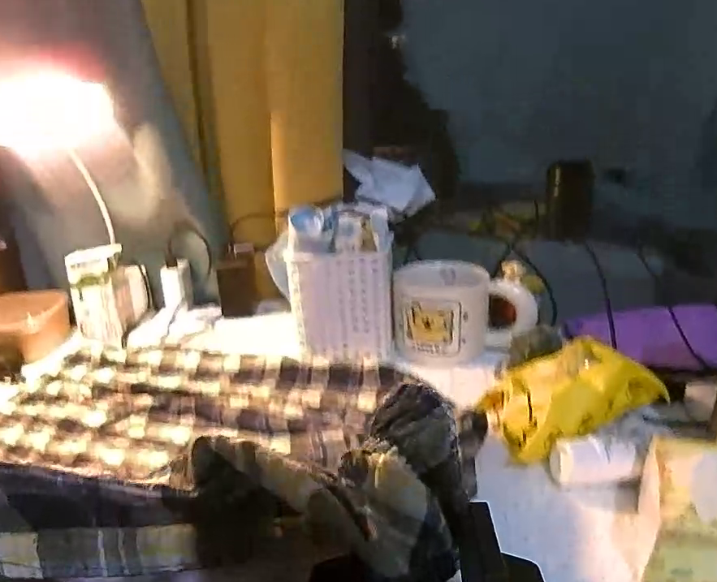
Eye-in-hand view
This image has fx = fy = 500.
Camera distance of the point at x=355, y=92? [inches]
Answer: Maybe 21 in.
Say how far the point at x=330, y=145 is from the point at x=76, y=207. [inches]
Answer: Approximately 13 in.
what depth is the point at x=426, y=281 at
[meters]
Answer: It's 0.50 m away.
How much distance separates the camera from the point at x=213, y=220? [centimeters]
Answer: 55 cm or so.
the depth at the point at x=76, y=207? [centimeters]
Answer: Its depth is about 57 cm.
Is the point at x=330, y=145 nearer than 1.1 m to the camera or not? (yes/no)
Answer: Yes
